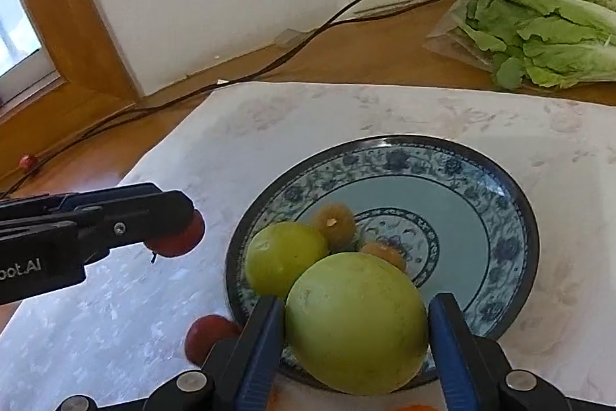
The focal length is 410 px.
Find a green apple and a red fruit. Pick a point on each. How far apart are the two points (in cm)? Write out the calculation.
Green apple: at (356, 320), depth ≈ 10.6 cm
Red fruit: at (210, 329), depth ≈ 18.6 cm
Difference in the image plane ≈ 8.0 cm
Depth difference = 18.6 - 10.6 = 8.0 cm
Distance = √(difference in the image plane² + depth difference²) = √(8.0² + 8.0²) = 11.3 cm
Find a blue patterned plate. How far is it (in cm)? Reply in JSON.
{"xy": [430, 198], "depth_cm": 25.1}
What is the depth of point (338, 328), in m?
0.106
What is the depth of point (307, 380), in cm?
17.0
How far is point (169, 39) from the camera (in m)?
0.491
